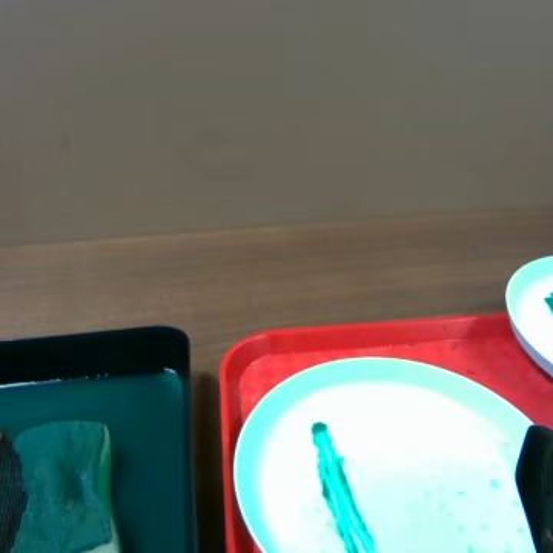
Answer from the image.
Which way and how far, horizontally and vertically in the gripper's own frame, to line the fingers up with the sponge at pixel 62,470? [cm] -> It's 11.2 centimeters left and 14.0 centimeters down.
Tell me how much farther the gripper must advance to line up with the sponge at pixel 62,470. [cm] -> 12.4 centimeters forward.
